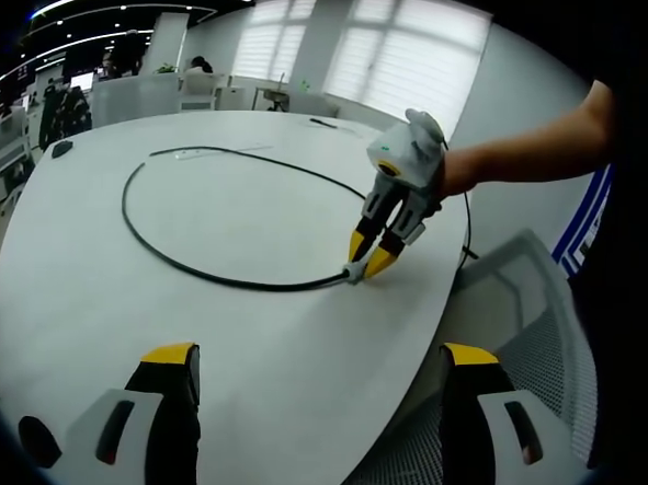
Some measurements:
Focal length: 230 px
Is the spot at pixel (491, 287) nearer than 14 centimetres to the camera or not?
No
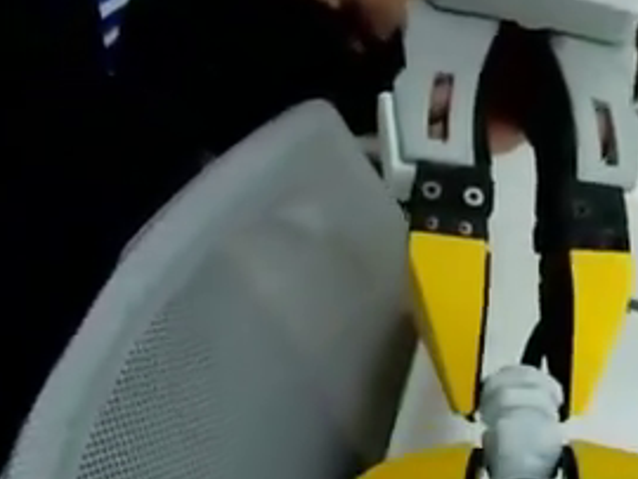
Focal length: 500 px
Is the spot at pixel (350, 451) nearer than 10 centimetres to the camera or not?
No
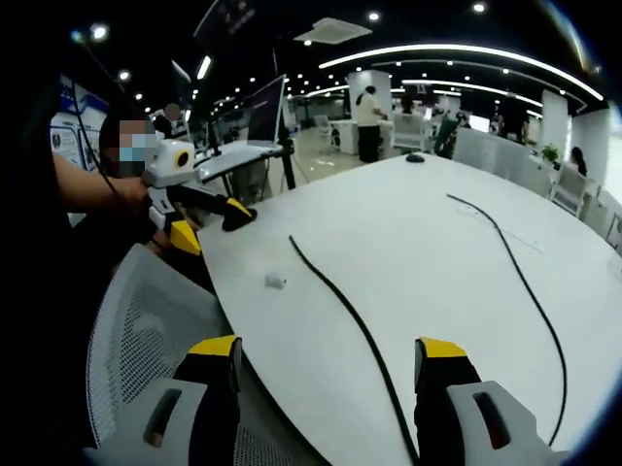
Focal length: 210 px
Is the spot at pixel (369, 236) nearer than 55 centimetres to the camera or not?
Yes
